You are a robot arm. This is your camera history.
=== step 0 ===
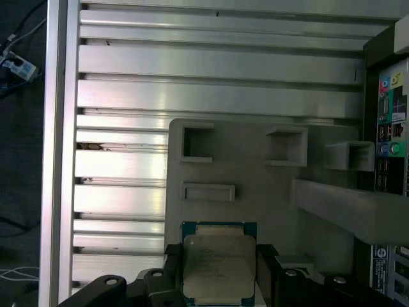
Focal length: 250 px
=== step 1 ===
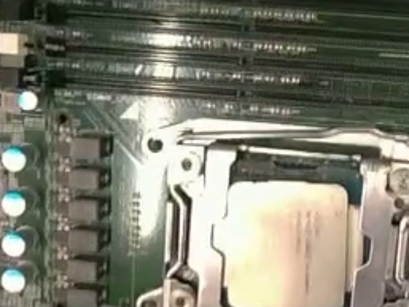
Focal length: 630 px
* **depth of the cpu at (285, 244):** 204 mm.
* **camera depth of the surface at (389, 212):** 197 mm.
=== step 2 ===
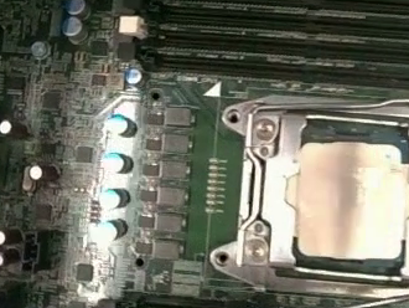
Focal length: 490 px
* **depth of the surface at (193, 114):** 200 mm.
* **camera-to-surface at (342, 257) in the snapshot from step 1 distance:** 201 mm.
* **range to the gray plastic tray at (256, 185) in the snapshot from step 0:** 284 mm.
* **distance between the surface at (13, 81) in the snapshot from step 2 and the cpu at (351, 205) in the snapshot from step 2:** 147 mm.
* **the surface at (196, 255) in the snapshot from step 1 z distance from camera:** 212 mm.
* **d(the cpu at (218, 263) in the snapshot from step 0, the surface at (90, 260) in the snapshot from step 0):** 209 mm.
